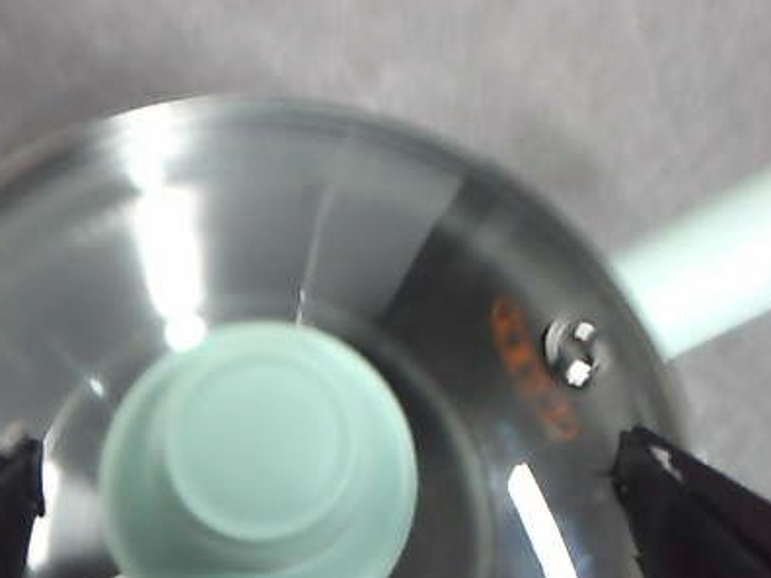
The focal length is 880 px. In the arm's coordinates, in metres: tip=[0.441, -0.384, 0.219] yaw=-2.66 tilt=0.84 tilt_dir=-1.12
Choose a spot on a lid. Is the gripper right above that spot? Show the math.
Lid: pixel (164, 226)
Going straight down, the gripper lands at: (339, 460)
Error right in the picture ≈ -0.034 m
Error up in the picture ≈ 0.057 m
Picture right, in the arm's axes = (cos(yaw), sin(yaw)) = (cos(-2.66), sin(-2.66)) = (-0.886, -0.463)
Picture up, in the arm's axes = (-sin(yaw), cos(yaw)) = (0.463, -0.886)
Move = error right · picture right + error up · picture up = -0.034 · (-0.886, -0.463) + 0.057 · (0.463, -0.886) = (0.057, -0.035) m
Goal = tip + move = (0.441, -0.384) + (0.057, -0.035) = (0.498, -0.419) m
Length of the move = √(0.057² + (-0.035)²) = 0.067 m
Lined up (within 0.02 m)? 0.067 ≥ 0.02, so no
